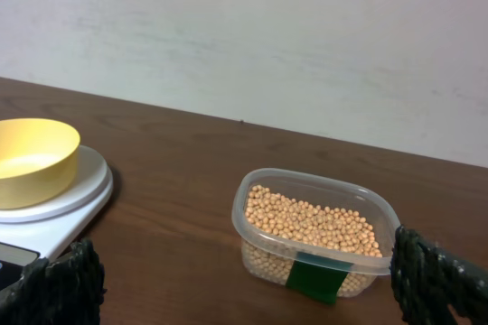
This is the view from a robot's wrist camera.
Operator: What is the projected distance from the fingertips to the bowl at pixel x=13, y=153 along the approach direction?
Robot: The bowl at pixel x=13, y=153: 8.9 inches.
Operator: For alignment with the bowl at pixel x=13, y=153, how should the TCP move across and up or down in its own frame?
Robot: To line the gripper up with the bowl at pixel x=13, y=153 in its own frame, it should move 10.0 inches to the left and 2.3 inches down.
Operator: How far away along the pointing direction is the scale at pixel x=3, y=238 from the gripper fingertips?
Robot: 5.4 inches along the approach axis.
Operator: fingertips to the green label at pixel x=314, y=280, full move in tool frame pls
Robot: Go 2.7 inches to the right, 5.4 inches down and 4.9 inches forward.
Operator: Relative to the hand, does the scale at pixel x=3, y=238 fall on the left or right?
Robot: The answer is left.
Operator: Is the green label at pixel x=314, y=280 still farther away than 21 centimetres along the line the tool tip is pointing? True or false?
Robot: false
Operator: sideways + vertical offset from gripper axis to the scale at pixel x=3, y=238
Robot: The sideways and vertical offset from the gripper's axis to the scale at pixel x=3, y=238 is 8.5 inches to the left and 4.1 inches down.
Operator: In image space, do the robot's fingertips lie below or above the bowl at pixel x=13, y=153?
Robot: In the 2D image, the robot's fingertips are below the bowl at pixel x=13, y=153.
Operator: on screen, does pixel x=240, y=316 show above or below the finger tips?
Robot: Pixel x=240, y=316 appears below the finger tips in the image.
